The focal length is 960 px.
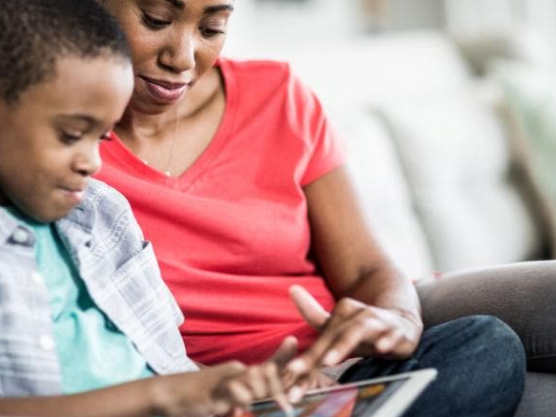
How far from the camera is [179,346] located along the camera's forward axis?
1137 mm

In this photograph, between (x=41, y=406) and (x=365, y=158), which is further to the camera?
(x=365, y=158)

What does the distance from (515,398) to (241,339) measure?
1.26 ft

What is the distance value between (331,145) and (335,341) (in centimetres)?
49

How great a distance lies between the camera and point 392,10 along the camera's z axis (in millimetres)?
5319

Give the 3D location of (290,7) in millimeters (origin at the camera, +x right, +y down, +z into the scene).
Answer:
(61, -991, 4697)

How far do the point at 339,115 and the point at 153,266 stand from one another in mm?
1115

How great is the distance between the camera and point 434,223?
7.35 ft

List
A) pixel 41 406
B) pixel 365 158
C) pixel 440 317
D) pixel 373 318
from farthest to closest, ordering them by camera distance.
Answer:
pixel 365 158 > pixel 440 317 > pixel 373 318 > pixel 41 406

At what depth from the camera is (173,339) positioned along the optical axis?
1.13m

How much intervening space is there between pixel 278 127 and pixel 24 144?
1.80 feet

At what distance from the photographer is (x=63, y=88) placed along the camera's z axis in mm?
939

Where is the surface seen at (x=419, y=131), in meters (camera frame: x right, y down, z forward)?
(0.34, -0.19, 2.29)

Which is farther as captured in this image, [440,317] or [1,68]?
[440,317]

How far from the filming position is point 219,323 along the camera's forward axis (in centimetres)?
133

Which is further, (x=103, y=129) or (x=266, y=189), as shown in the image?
(x=266, y=189)

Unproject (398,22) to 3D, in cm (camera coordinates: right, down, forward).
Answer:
(67, -103, 530)

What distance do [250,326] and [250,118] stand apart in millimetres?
314

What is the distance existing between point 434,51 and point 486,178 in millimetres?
564

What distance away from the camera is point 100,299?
1053 mm

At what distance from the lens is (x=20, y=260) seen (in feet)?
3.23

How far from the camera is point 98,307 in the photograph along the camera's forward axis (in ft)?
3.47

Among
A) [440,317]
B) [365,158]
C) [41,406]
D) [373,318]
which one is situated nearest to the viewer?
[41,406]
